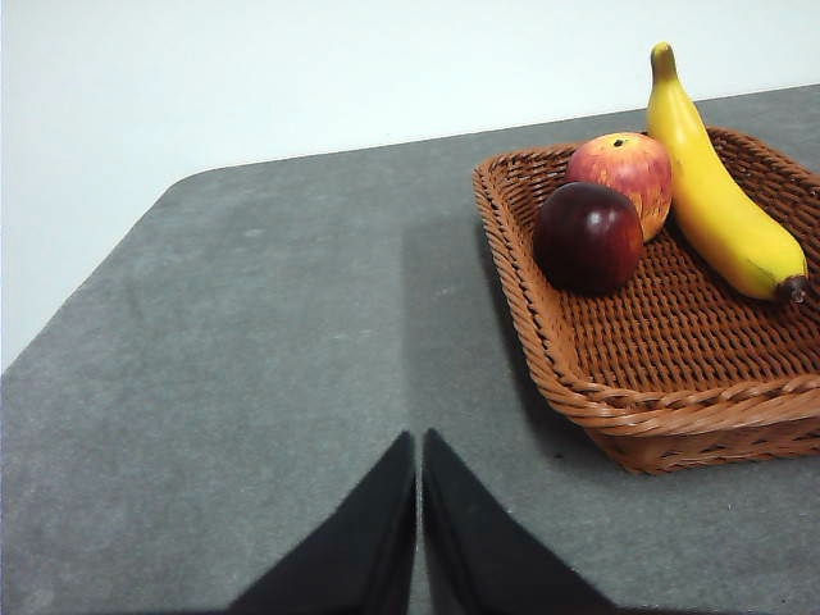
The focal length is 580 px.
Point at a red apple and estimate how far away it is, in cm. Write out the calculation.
Position in the image: (631, 163)
Edge pixels: (589, 141), (669, 205)
Apparent size = sqrt((669 - 589)**2 + (205 - 141)**2) = 102 px
Actual size ~ 6.7 cm
Distance = focal length * actual size / apparent size = 580 * 6.7 / 102 = 38.1 cm
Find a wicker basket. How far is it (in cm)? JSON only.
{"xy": [682, 372], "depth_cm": 29.3}
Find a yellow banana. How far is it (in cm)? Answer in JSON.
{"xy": [733, 233], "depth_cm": 32.9}
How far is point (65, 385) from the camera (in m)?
0.372
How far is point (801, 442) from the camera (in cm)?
23.9
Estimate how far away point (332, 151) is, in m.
0.717
